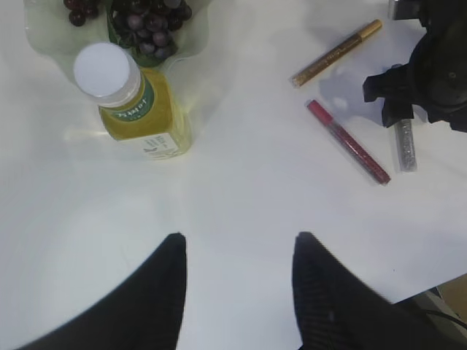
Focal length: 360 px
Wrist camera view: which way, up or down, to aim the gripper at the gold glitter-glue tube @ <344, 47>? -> Up
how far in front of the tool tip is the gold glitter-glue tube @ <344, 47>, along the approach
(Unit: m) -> 0.358 m
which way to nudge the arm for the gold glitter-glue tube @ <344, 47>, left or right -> Right
